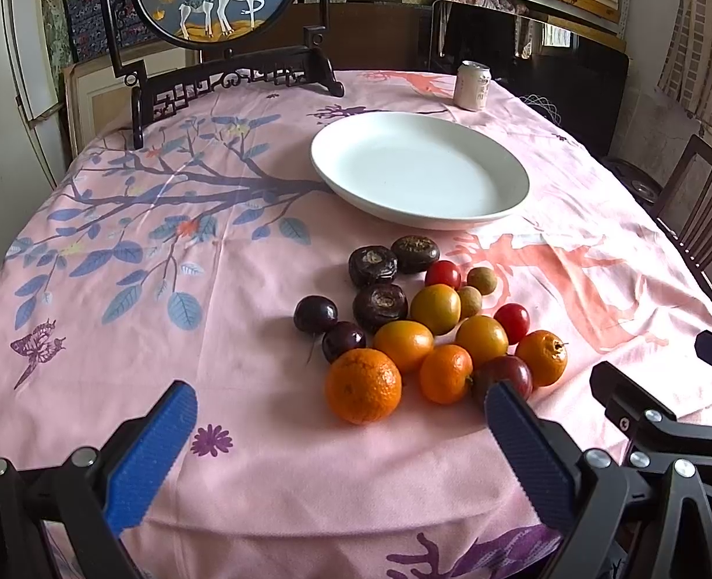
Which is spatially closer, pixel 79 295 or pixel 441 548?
pixel 441 548

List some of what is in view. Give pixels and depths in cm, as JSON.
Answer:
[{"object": "empty white plate", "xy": [420, 168], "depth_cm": 41.4}]

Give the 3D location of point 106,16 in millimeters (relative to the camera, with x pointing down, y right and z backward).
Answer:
(-430, -388, -331)

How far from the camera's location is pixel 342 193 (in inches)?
12.80

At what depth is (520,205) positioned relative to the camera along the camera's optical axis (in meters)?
0.33

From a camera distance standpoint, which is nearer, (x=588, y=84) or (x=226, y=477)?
(x=226, y=477)

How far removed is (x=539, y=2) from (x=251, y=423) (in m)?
1.72

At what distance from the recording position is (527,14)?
1090mm

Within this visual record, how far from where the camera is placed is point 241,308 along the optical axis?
27.0cm

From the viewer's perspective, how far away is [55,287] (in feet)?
0.88

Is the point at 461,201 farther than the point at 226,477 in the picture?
Yes

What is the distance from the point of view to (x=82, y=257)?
0.980ft

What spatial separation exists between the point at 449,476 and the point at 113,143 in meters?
0.66

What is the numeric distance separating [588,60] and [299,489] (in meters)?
1.77

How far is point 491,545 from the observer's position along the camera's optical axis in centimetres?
15.6

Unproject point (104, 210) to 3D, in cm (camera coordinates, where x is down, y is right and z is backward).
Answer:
(-9.7, -31.1, -35.7)

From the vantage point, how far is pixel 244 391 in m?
0.22

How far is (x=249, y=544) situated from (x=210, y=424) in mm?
83
